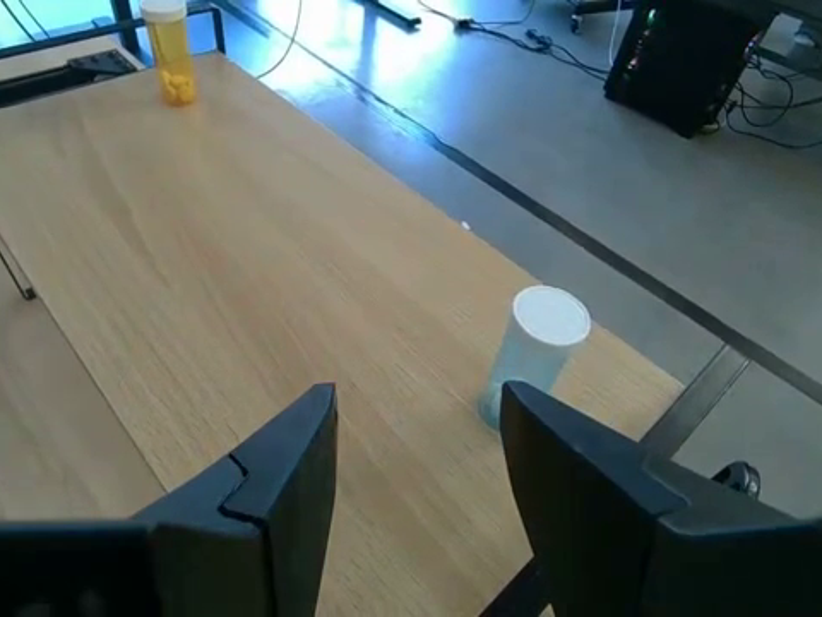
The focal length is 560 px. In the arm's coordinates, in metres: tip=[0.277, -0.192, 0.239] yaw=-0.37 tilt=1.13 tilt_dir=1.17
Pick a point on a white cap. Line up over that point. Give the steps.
White cap: at (548, 311)
Spot straight below the gripper: (386, 581)
Gap right in the image ~ 0.050 m
Gap up in the image ~ 0.065 m
Image right, in the arm's axes = (cos(yaw), sin(yaw)) = (cos(-0.37), sin(-0.37)) = (0.932, -0.362)
Image up, in the arm's axes = (-sin(yaw), cos(yaw)) = (0.362, 0.932)
Move = gap right * image right + gap up * image up = 0.050 * (0.932, -0.362) + 0.065 * (0.362, 0.932) = (0.070, 0.042) m
Target = tip + move = (0.277, -0.192) + (0.070, 0.042) = (0.347, -0.150) m
Distance to move = sqrt(0.070**2 + 0.042**2) = 0.082 m
Lined up before moving (within 0.02 m)? 0.082 >= 0.02, so no
